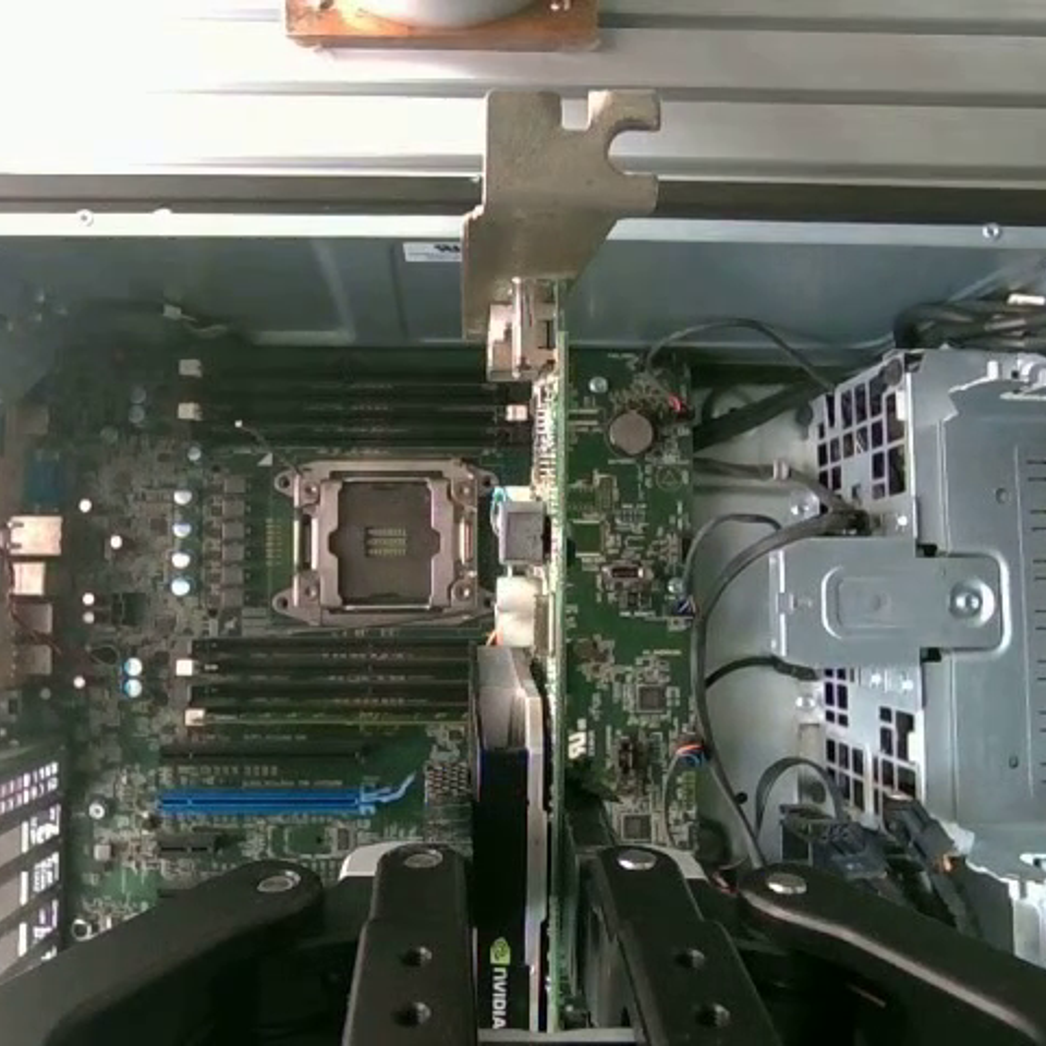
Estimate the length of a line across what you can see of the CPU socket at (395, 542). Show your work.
Actual span: about 8.3 cm
Edges: (295, 542), (476, 542)
Apparent span = 476 - 295 = 181 px
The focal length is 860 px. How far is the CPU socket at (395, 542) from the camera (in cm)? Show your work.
Distance = focal length * actual span / apparent span = 860 * 8.3 / 181 = 39.4 cm
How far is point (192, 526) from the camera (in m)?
0.393
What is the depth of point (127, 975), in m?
0.080
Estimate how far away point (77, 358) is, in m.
0.397
